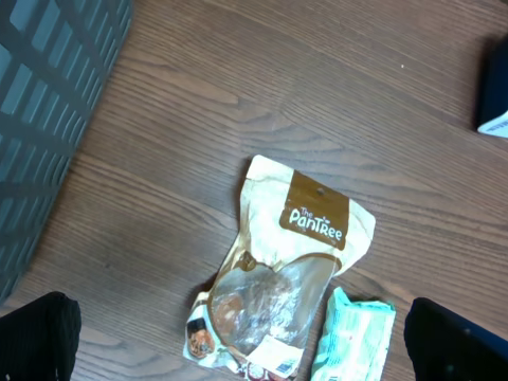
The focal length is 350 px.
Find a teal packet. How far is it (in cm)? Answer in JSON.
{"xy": [349, 359], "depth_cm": 35.9}
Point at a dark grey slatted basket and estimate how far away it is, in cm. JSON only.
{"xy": [6, 65], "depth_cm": 16.5}
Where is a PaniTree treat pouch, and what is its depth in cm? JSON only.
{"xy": [307, 229], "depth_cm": 33.0}
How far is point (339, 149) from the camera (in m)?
0.390
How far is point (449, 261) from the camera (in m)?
0.403
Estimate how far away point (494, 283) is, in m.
0.410
